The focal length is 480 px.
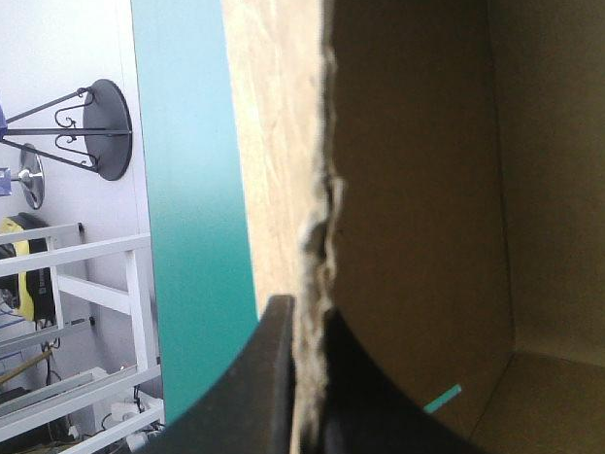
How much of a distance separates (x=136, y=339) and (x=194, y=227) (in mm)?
2051

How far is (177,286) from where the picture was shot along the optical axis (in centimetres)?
56.3

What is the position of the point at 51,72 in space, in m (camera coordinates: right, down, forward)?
(-1.513, -0.936, 2.890)

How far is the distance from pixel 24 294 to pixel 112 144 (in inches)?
58.46

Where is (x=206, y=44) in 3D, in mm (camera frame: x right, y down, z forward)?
(-91, -174, 450)

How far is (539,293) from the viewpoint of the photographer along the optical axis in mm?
260

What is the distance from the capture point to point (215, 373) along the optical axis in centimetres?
52.7

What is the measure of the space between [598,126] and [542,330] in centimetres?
10.8

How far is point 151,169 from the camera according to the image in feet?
1.853

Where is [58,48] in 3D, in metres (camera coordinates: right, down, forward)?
(-1.415, -1.041, 2.771)

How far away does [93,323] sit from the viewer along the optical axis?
122.42 inches

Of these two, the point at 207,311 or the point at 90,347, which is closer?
the point at 207,311

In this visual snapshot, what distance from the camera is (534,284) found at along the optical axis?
0.260 metres

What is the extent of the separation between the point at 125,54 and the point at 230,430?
97.05 inches

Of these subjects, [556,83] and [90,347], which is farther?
[90,347]

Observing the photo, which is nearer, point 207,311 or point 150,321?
point 207,311

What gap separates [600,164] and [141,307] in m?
2.312

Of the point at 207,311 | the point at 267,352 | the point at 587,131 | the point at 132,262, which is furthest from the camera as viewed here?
the point at 132,262

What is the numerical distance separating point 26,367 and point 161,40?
3.745 meters

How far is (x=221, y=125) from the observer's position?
1.482ft

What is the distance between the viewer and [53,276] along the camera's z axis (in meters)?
3.188

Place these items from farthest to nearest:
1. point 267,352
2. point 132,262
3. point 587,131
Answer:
point 132,262, point 587,131, point 267,352

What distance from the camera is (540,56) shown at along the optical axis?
23.9cm
